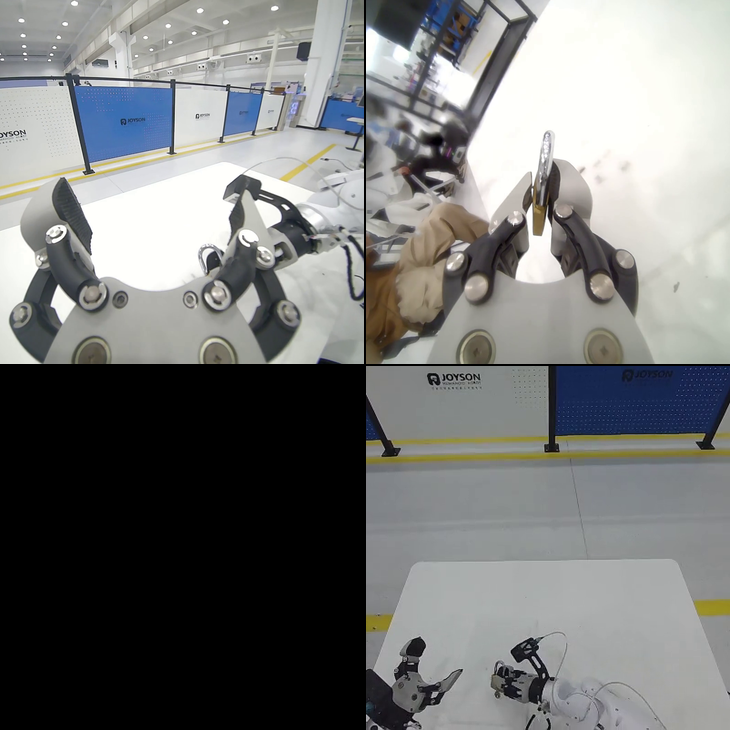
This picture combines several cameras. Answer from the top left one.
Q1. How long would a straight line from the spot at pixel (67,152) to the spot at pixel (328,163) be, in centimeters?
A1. Roughly 402.9 cm.

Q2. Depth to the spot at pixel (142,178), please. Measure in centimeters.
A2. Depth: 199.8 cm.

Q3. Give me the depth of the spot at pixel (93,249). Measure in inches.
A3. Roughly 14.1 in.

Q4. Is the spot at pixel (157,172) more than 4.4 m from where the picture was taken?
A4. No.

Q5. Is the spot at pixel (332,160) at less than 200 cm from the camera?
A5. No.

